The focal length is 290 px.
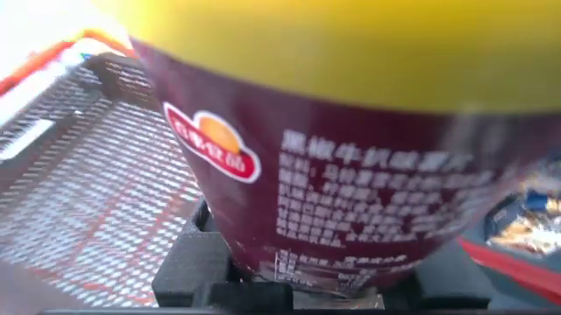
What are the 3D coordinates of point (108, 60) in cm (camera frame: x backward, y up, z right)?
(-45.5, 15.8, -26.7)

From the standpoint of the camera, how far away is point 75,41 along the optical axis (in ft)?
1.492

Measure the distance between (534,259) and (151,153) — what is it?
29.91 inches

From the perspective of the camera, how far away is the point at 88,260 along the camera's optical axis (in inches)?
13.99

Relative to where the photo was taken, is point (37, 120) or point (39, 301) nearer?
point (39, 301)

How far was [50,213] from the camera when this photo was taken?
1.270ft

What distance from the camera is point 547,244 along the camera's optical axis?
1.803 feet

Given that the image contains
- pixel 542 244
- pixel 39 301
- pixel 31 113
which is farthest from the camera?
pixel 542 244

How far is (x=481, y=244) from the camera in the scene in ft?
2.035

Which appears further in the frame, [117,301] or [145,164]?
[145,164]

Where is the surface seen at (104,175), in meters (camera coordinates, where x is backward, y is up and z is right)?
(-0.416, -0.019, -0.249)

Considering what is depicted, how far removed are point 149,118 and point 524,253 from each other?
0.761 metres

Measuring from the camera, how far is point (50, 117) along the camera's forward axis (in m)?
0.420

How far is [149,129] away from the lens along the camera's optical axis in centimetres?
45.5

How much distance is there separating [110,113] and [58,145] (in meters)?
0.088

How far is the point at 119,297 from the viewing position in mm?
331

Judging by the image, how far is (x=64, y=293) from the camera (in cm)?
32.6

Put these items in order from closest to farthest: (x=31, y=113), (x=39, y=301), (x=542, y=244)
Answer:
(x=39, y=301)
(x=31, y=113)
(x=542, y=244)

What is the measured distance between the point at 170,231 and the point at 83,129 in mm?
231

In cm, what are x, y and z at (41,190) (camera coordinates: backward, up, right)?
(-40.3, -3.9, -32.9)

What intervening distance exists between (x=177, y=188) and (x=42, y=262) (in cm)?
17.5

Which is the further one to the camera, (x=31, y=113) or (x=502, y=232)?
(x=502, y=232)

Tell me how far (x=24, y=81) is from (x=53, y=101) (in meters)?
0.041
